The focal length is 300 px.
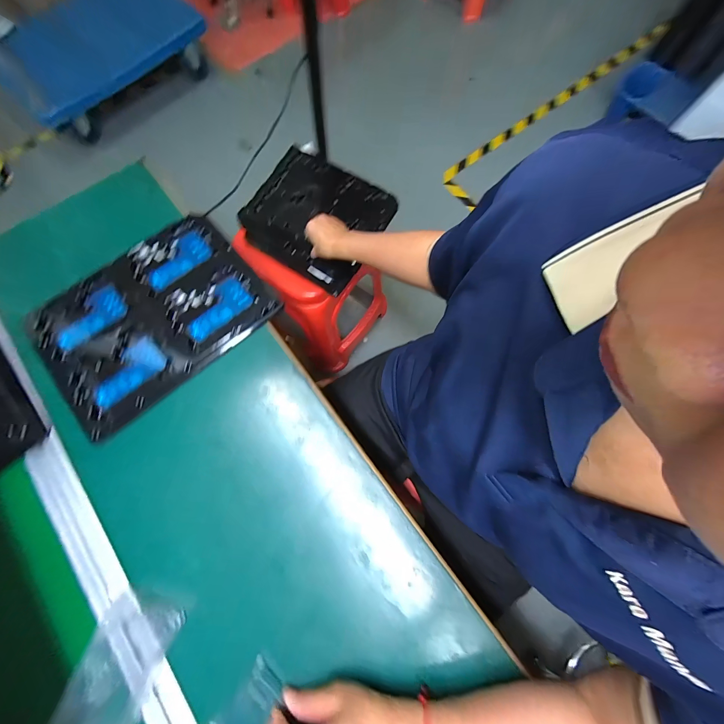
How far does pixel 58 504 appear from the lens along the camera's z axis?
0.369 m

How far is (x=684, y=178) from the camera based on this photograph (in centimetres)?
14.3

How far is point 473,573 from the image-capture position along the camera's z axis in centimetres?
50.0

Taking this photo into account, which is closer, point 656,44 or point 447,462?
point 447,462

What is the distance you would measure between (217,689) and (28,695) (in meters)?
0.320

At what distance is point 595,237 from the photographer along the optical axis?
157mm

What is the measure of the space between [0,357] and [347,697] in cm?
56.6

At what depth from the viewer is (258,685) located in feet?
1.031

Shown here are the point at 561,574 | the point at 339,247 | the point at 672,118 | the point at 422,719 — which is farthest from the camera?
the point at 672,118

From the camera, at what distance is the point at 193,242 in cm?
45.1

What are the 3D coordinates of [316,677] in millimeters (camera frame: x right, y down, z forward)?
(-47, 327, 316)

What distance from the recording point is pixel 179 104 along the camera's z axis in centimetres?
138.5

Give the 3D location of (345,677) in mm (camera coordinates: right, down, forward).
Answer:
(-17, 326, 315)

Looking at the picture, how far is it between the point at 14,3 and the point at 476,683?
8.930ft

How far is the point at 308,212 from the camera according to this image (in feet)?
2.216

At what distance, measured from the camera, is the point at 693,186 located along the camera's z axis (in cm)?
14.1

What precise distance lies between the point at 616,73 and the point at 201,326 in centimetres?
207.0

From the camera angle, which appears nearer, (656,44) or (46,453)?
(46,453)

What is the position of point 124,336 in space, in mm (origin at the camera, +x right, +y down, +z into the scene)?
(-323, -34, 413)

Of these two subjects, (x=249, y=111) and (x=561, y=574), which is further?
(x=249, y=111)

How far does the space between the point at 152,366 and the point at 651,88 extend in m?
1.923

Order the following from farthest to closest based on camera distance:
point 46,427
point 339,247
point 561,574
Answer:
point 339,247 → point 46,427 → point 561,574

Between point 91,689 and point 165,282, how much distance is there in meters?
0.460
